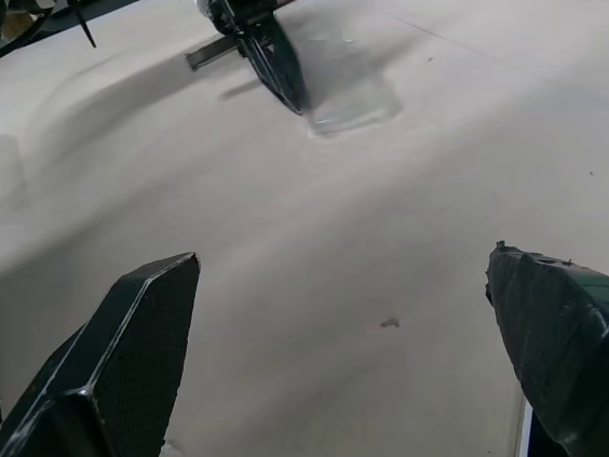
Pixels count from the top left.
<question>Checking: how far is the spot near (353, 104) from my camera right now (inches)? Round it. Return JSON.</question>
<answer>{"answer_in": 12}</answer>
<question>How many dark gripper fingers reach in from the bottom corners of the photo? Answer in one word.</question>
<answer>Two</answer>
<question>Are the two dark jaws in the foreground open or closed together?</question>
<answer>The jaws are open, with a wide gap between them.</answer>
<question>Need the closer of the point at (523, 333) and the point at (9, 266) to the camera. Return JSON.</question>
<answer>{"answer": "point at (523, 333)"}</answer>
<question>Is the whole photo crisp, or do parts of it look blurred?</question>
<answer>Parts of it look blurred, including the clear object near the top.</answer>
